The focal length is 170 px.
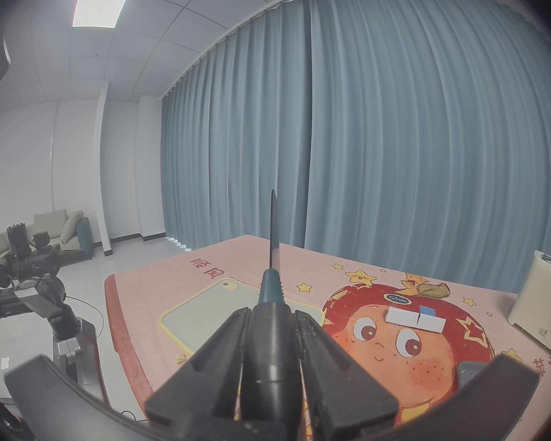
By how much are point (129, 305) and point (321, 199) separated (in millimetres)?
1039

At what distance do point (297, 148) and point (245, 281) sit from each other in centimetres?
94.1

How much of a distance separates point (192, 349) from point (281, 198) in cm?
110.3

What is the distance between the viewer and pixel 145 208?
2.714m

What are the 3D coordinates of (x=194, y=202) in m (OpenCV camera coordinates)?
(-1.063, -0.247, 2.049)

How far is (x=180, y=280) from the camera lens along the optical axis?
376mm

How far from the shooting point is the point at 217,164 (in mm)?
1630

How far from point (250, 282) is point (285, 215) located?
866mm

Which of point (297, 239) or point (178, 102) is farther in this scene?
point (178, 102)

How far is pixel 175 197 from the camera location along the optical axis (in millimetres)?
2456

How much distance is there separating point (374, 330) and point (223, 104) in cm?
198.7

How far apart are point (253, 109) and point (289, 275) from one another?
1.397 m

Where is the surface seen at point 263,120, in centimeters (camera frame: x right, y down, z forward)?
(-9.2, -79.5, 121.5)

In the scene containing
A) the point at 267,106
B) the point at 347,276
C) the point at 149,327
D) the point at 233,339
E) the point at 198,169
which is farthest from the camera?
the point at 198,169

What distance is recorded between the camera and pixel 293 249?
1.983ft

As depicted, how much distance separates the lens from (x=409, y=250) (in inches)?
30.30

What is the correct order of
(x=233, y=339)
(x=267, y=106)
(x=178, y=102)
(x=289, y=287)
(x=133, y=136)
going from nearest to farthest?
(x=233, y=339) → (x=289, y=287) → (x=267, y=106) → (x=178, y=102) → (x=133, y=136)

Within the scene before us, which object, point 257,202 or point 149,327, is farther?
point 257,202

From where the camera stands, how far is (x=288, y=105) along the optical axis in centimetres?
106.4

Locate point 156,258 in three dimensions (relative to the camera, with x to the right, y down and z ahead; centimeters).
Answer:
(-173.3, 54.2, 208.4)

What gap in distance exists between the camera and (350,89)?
31.77 inches

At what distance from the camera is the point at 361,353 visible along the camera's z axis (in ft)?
0.620

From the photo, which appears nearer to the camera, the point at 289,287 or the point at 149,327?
the point at 149,327
